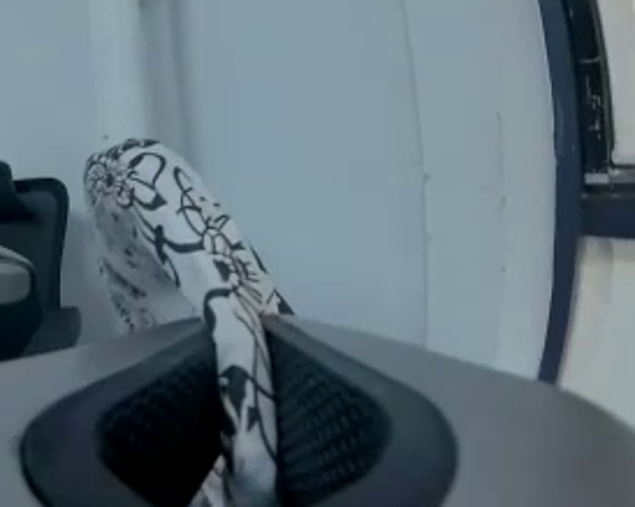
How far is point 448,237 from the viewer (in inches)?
15.98

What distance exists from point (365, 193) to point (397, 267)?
110 mm

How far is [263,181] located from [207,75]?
319 mm

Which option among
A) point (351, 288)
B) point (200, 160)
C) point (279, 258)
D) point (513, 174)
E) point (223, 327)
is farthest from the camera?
point (200, 160)

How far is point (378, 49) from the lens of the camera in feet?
1.29

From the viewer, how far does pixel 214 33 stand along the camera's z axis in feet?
2.13

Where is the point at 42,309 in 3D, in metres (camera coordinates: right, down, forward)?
(-0.729, 0.198, 0.802)

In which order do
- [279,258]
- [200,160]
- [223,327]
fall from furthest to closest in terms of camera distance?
[200,160], [279,258], [223,327]

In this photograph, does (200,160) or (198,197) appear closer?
(198,197)

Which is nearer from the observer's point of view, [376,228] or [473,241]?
[473,241]

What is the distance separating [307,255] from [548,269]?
15.48 inches

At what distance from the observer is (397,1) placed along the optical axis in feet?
1.14

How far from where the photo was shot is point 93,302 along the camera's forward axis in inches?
44.36

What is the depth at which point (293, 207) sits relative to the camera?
624mm

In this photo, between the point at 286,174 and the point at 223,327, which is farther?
the point at 286,174

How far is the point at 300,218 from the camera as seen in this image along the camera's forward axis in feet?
2.03

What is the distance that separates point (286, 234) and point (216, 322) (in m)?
0.56

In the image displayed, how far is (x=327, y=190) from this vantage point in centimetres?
54.6

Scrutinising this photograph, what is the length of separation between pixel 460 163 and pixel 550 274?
325 mm

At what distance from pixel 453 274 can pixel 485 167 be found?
0.13 meters

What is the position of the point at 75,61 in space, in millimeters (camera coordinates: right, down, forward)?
(-809, -611, 862)

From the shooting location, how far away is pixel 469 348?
0.43m

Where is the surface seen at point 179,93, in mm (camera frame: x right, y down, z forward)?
(-384, -441, 855)
